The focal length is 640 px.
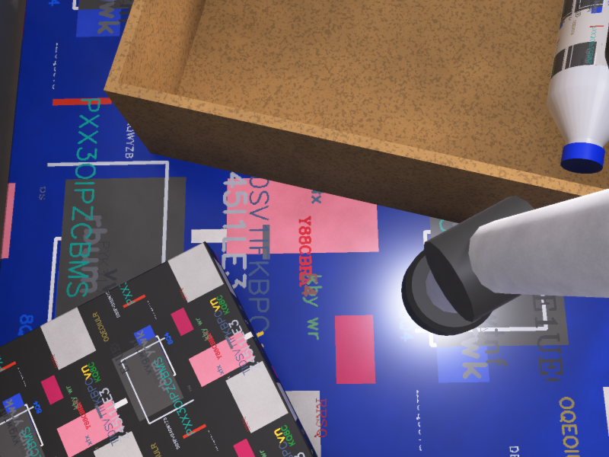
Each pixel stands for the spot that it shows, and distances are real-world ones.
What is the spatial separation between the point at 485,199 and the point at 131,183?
0.28 meters

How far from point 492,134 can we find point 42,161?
377 millimetres

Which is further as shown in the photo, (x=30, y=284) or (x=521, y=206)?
(x=30, y=284)

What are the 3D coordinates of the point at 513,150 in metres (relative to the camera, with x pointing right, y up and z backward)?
(0.172, 0.064, -0.530)

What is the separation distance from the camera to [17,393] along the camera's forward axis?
44.7 cm

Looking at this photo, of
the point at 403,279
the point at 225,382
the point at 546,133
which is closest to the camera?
the point at 225,382

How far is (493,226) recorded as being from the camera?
0.32 meters

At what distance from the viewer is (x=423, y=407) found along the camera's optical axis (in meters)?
0.49

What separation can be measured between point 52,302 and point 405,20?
0.38 m

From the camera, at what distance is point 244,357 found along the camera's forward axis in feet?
1.47

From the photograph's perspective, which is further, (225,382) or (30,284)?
(30,284)

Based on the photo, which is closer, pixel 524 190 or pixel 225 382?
pixel 524 190

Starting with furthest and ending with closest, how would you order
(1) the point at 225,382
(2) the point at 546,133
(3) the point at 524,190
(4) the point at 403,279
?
1. (2) the point at 546,133
2. (4) the point at 403,279
3. (1) the point at 225,382
4. (3) the point at 524,190

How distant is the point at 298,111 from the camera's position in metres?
0.54

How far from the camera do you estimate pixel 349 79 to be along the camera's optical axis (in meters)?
0.55

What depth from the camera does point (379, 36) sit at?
1.829ft

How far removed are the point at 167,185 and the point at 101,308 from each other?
123 mm

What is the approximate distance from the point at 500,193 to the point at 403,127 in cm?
13.2

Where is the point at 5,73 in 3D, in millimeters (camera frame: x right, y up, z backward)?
(-259, 134, -559)

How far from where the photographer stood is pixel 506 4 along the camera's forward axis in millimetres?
562

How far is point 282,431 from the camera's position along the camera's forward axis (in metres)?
0.44

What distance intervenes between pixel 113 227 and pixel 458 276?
11.94 inches

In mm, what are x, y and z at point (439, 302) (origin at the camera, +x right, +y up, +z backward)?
(95, -51, -451)
